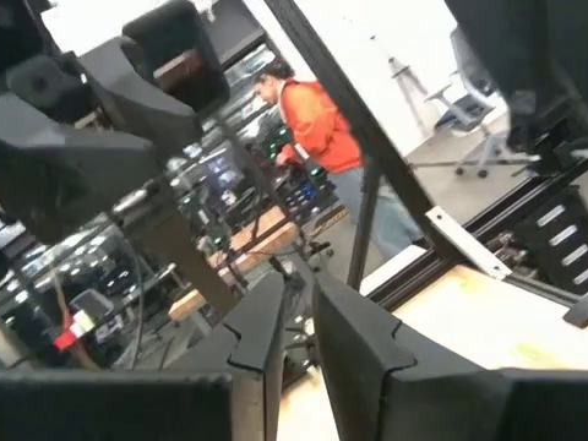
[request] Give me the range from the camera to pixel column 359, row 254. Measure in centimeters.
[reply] That's 68.4 centimeters.
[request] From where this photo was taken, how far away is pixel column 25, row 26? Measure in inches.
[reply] 6.8 inches from the camera.
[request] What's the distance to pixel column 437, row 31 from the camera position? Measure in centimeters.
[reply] The depth is 335.3 centimeters.
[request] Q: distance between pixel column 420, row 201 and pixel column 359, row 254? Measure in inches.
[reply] My estimate is 5.2 inches.
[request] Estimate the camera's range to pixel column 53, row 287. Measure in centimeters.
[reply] 398.5 centimeters or so.
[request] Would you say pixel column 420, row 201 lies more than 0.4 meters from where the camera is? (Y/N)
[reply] Y
